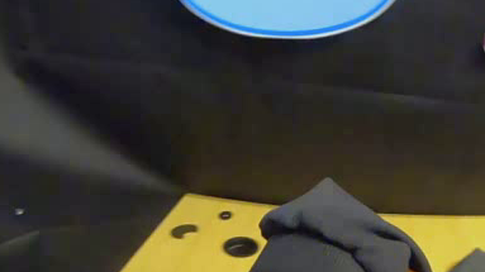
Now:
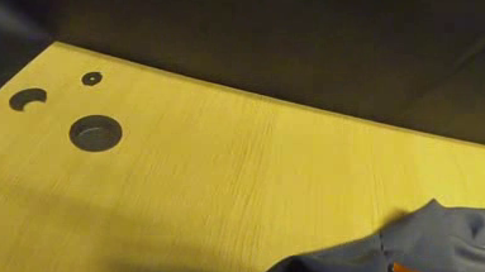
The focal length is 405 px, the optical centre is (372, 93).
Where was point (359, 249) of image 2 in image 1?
out of view
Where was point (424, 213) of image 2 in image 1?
[472, 258]
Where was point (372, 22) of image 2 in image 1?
[411, 148]
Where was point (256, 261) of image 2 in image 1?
out of view
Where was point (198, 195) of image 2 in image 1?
out of view
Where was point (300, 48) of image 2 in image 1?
[370, 174]
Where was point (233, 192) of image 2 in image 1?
hidden
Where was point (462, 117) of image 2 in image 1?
out of view
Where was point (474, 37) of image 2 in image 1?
[478, 142]
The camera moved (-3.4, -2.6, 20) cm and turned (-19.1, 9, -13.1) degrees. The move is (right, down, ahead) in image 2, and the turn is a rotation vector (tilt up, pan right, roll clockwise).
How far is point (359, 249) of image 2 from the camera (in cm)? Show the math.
Same point in image 1: out of view, so can't triangulate
Depth ≈ 32.3 cm
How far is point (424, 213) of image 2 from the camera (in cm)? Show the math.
Same point in image 1: (472, 258)
Lens distortion: too large to triangulate
Depth ≈ 36.1 cm
